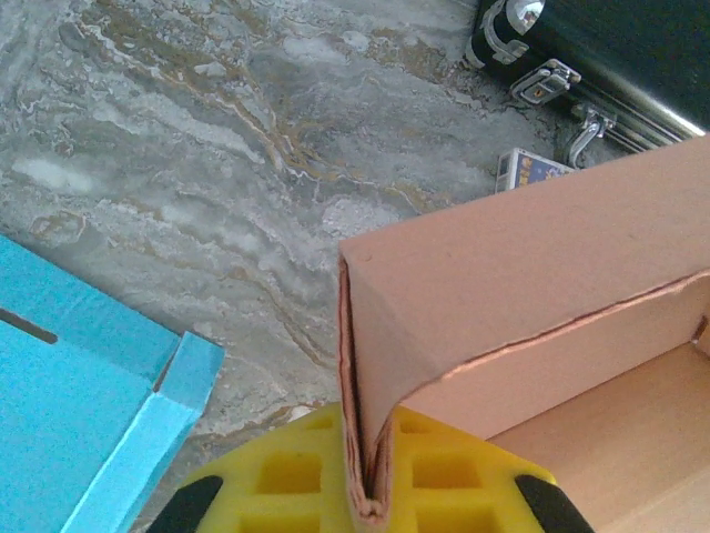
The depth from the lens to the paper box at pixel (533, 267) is 7.2 centimeters.
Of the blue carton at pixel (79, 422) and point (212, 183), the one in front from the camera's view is the blue carton at pixel (79, 422).
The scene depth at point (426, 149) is 28.7 centimeters.
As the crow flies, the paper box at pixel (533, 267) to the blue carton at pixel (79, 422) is 20.0 centimeters.
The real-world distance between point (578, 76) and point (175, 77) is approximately 24.1 centimeters.
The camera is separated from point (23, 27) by 21.0 centimeters.
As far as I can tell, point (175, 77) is 23.3 centimeters from the camera.
